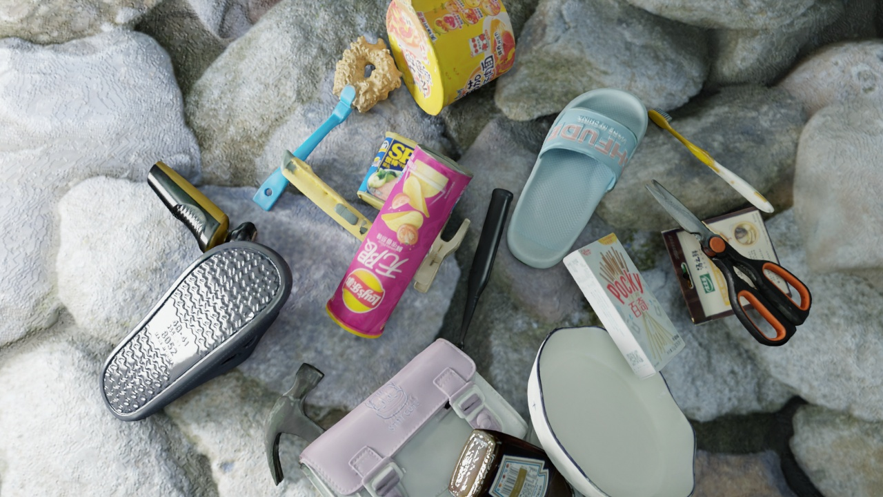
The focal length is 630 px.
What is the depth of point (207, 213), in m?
0.718
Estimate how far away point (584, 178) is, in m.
0.708
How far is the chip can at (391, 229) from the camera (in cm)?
68.8
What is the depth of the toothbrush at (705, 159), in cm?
75.7
